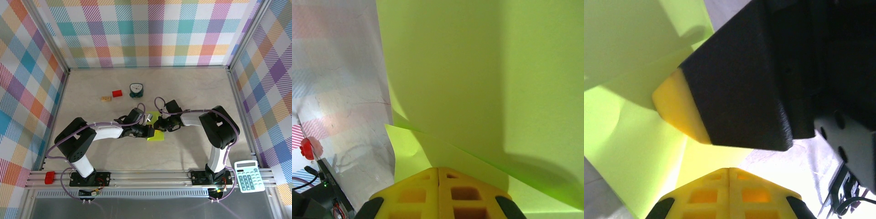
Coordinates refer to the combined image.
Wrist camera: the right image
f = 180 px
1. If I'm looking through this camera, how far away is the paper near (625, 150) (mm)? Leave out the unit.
90
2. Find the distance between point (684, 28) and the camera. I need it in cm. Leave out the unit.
10.7
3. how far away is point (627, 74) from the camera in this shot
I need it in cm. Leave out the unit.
8.9
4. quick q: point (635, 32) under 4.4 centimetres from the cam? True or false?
False.
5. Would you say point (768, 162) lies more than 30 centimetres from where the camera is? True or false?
False.
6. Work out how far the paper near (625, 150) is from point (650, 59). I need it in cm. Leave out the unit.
4.9
